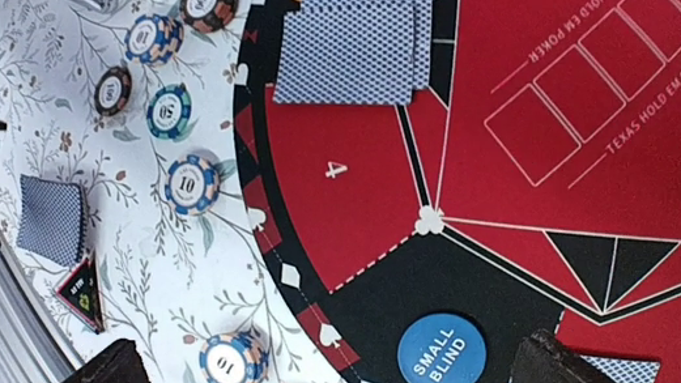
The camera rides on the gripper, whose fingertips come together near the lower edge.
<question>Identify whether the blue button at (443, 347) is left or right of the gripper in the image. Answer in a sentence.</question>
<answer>To line up with the blue button at (443, 347), the gripper must shift right.</answer>
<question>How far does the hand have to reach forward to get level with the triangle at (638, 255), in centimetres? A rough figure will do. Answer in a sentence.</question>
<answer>The remaining forward travel before the fingers are even with the triangle at (638, 255) is 8 centimetres.</answer>
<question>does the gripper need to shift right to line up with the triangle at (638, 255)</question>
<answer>yep</answer>
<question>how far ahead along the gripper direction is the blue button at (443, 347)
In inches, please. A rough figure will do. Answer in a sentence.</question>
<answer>To be level with the blue button at (443, 347), the gripper must still advance 3 inches.</answer>
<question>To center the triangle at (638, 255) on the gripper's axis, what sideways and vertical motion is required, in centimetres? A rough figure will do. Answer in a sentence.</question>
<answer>The sideways and vertical offset from the gripper's axis to the triangle at (638, 255) is 17 centimetres right and 5 centimetres down.</answer>
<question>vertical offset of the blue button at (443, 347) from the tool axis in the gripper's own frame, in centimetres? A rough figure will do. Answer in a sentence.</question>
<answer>The up/down offset of the blue button at (443, 347) from the tool axis, in the end effector's frame, is 10 centimetres down.</answer>
